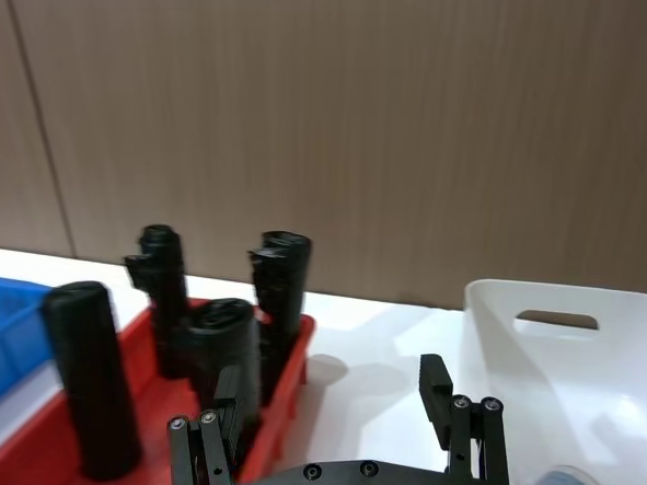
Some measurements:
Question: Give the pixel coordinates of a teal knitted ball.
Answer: I'd need a view that shows the teal knitted ball, and this one doesn't.

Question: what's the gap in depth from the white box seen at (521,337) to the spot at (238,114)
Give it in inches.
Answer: 4.2 inches more distance.

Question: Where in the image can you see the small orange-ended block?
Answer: I can't tell, because I don't see any small orange-ended block.

